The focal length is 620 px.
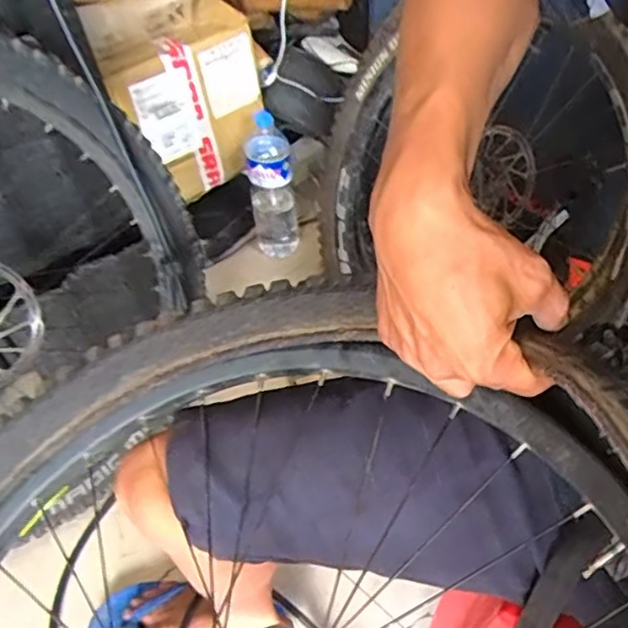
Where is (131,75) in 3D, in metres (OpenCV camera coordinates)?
(-0.277, -0.365, 1.091)

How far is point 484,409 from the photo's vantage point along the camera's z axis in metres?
0.386

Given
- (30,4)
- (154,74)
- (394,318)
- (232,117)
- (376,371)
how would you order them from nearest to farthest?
(394,318)
(376,371)
(30,4)
(154,74)
(232,117)

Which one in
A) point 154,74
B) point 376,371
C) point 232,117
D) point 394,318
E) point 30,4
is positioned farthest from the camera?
point 232,117

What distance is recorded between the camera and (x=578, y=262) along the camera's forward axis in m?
1.162

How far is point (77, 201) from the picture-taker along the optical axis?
109.6cm

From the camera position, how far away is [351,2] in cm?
130.4

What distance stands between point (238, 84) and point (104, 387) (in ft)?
2.866

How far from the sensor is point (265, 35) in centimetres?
132.3

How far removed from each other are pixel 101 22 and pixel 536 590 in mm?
1017

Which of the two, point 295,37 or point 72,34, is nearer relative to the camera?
point 72,34

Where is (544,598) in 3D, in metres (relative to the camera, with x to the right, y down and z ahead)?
(0.166, 0.206, 0.407)

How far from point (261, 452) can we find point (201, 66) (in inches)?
34.37

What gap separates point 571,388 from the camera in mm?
313

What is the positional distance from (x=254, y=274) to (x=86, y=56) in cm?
50.5

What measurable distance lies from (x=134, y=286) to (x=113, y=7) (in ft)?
1.388

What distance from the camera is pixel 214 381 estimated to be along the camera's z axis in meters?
0.503

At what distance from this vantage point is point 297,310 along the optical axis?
1.489 ft

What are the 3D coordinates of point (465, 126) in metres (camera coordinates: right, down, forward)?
(0.081, -0.096, 0.333)

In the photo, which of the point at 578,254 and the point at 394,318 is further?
the point at 578,254

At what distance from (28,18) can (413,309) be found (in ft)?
2.744

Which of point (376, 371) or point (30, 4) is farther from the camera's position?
point (30, 4)

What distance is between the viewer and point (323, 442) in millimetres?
451
